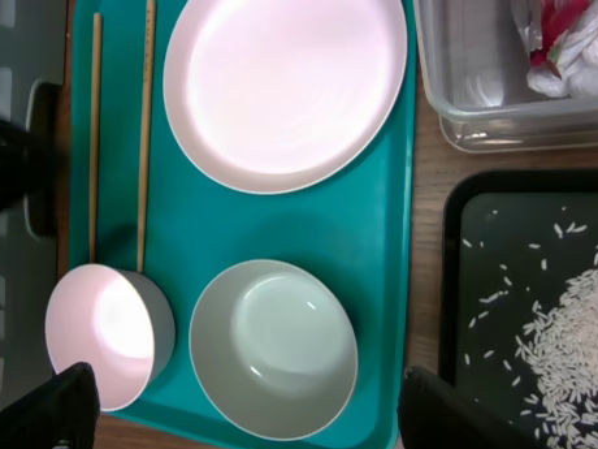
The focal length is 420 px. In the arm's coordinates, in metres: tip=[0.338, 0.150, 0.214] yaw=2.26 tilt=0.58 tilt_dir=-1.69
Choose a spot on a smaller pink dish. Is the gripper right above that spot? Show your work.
Smaller pink dish: pixel (109, 323)
Where the gripper would land: (376, 278)
Offset right in the picture ≈ -0.231 m
Offset up in the picture ≈ -0.054 m
Picture right, in the arm's axes = (cos(yaw), sin(yaw)) = (cos(2.26), sin(2.26)) = (-0.636, 0.772)
Picture up, in the arm's axes = (-sin(yaw), cos(yaw)) = (-0.772, -0.636)
Move = offset right × picture right + offset up × picture up = -0.231 × (-0.636, 0.772) + (-0.054) × (-0.772, -0.636) = (0.189, -0.144) m
Target = tip + move = (0.338, 0.150) + (0.189, -0.144) = (0.527, 0.006) m
Length of the move = √(0.189² + (-0.144)²) = 0.238 m
Lined up (within 0.02 m)? 0.238 ≥ 0.02, so no
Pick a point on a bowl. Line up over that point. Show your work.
Bowl: pixel (271, 333)
Where the gripper would land: (376, 278)
Offset right in the picture ≈ -0.076 m
Offset up in the picture ≈ -0.046 m
Picture right, in the arm's axes = (cos(yaw), sin(yaw)) = (cos(2.26), sin(2.26)) = (-0.636, 0.772)
Picture up, in the arm's axes = (-sin(yaw), cos(yaw)) = (-0.772, -0.636)
Move = offset right × picture right + offset up × picture up = -0.076 × (-0.636, 0.772) + (-0.046) × (-0.772, -0.636) = (0.084, -0.029) m
Target = tip + move = (0.338, 0.150) + (0.084, -0.029) = (0.422, 0.121) m
Length of the move = √(0.084² + (-0.029)²) = 0.089 m
Lined up to begin with (within 0.02 m)? 0.089 ≥ 0.02, so no
